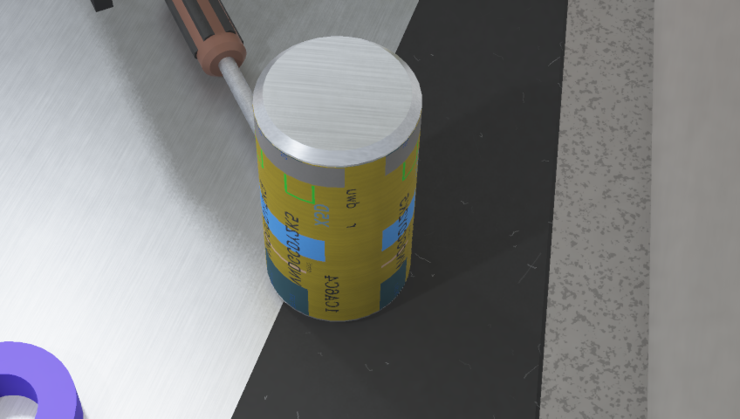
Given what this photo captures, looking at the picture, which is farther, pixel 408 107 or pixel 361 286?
pixel 361 286

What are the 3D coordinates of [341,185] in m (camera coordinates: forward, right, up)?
(0.511, -0.011, 0.009)

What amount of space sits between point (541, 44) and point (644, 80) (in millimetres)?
1135

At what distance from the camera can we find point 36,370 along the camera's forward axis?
0.560 meters

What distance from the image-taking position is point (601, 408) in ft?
4.952

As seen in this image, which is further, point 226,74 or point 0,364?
point 226,74

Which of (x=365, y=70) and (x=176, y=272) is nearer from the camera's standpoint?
(x=365, y=70)

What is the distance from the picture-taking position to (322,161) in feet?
1.645

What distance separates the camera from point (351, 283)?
1.867 feet

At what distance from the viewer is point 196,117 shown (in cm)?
66.6

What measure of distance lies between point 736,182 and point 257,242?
66.5cm

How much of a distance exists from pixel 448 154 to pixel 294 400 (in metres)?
0.153

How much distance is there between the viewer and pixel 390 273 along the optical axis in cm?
57.9

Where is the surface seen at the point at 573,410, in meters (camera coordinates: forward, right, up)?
(1.507, 0.230, -0.227)

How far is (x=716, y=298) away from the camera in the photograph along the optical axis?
1194 mm

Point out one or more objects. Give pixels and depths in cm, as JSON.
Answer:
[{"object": "can", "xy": [338, 175], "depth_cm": 50.6}]

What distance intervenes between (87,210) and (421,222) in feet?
0.518

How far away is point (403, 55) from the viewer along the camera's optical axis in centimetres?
69.3
